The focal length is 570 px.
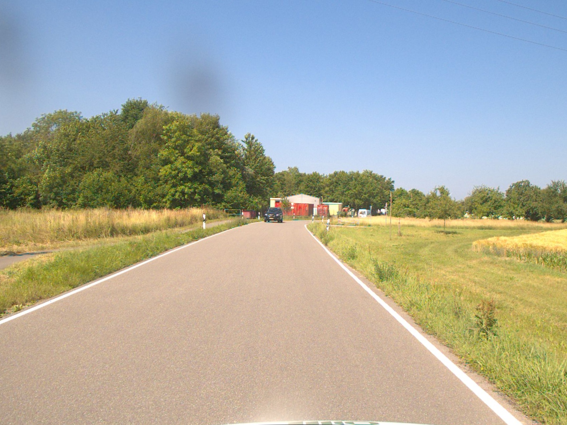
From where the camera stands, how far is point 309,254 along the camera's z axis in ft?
64.9

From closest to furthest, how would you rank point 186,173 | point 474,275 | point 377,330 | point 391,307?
point 377,330
point 391,307
point 474,275
point 186,173

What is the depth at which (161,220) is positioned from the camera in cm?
4180

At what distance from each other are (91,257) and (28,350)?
7.94 meters

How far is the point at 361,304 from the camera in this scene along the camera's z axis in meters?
9.48

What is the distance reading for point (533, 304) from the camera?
576 inches

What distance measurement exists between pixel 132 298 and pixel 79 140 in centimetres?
7258

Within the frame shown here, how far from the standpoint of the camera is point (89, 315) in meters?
8.20

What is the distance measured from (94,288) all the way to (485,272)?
15648mm

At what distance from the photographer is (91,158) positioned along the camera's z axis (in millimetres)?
74249

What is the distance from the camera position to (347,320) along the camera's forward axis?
26.3 feet

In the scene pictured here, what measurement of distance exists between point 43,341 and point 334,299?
189 inches

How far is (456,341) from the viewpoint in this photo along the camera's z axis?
21.4ft

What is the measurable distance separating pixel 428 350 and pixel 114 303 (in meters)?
5.27

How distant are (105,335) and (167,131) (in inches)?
2830

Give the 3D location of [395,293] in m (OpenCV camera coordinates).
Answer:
(2.01, 1.39, 10.21)

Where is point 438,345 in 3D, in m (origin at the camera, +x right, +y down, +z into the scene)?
(1.79, 1.47, 6.57)

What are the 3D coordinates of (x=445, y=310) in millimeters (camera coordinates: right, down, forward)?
(2346, 1356, 8228)

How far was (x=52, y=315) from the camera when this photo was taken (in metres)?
8.38

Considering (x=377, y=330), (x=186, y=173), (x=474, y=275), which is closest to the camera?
(x=377, y=330)

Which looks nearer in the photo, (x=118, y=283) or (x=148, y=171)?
(x=118, y=283)

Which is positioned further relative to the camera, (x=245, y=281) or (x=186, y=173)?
(x=186, y=173)

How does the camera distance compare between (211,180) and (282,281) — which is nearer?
(282,281)
